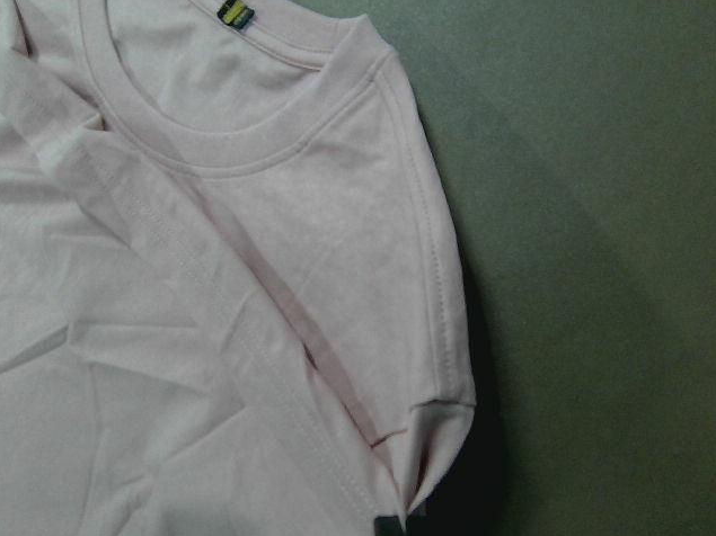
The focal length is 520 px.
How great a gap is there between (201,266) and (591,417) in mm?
167

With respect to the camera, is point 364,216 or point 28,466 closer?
point 364,216

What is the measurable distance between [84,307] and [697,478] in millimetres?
261

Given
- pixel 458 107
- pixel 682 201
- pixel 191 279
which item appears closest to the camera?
pixel 682 201

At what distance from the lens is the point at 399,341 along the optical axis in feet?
0.65

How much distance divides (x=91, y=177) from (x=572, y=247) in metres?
0.22

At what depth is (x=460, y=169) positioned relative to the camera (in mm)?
203

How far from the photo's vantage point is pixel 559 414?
0.19m

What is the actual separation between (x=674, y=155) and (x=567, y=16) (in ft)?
0.21

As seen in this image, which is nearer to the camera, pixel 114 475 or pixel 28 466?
pixel 114 475

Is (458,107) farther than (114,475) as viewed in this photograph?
No

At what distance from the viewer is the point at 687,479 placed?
17.3 cm

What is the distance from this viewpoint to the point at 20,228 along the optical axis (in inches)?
10.58

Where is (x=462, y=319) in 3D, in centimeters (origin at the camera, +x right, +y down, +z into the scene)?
(3.6, 1.8, 18.0)

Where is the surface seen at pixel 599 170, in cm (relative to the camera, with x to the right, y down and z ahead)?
(8.7, -3.5, 18.8)

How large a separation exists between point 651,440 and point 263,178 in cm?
18.1

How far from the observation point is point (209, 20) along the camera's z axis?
0.24 metres

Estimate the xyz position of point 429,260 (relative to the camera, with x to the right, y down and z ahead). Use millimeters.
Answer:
(26, -3, 191)

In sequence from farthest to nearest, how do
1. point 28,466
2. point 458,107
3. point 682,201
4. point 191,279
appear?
point 28,466 > point 191,279 > point 458,107 > point 682,201

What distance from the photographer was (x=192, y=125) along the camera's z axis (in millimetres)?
244

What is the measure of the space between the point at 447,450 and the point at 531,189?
0.10m

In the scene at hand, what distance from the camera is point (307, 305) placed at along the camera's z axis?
0.713 ft

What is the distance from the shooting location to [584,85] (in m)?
0.19
